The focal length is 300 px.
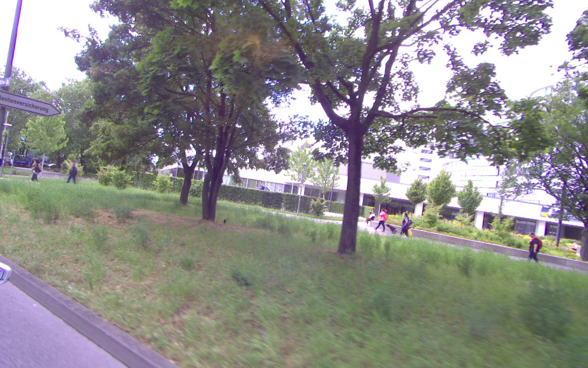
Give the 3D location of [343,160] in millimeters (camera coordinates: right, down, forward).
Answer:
(1783, -1126, 11242)

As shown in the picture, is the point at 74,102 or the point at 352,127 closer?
the point at 352,127

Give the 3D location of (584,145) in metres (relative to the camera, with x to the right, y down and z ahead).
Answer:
(14.48, -2.27, 15.13)

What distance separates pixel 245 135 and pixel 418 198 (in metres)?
28.9

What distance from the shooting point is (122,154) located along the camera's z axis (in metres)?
9.93

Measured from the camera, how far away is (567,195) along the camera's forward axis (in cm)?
1683

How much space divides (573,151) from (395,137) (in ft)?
47.8

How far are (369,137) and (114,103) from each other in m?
8.53

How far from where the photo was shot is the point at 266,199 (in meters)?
27.5

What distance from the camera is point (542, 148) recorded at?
7.51 m

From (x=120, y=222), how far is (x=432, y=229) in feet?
63.3

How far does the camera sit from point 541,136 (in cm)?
751

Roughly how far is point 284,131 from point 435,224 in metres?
16.6

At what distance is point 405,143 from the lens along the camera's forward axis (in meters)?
11.5

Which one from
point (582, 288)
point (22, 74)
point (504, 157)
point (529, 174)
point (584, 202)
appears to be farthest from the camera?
point (22, 74)

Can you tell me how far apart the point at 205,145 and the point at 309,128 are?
17.8 feet

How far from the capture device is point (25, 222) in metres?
6.48

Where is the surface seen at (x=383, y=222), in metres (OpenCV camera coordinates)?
(6.05, 1.99, 20.67)

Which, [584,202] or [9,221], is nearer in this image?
[9,221]

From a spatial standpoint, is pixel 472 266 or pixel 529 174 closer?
pixel 472 266

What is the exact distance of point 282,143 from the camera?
33.4ft

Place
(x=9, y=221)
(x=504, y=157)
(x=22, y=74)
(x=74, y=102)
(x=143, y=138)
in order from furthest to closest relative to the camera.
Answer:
(x=22, y=74) > (x=74, y=102) > (x=143, y=138) > (x=504, y=157) > (x=9, y=221)

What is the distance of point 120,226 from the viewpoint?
7.91 metres
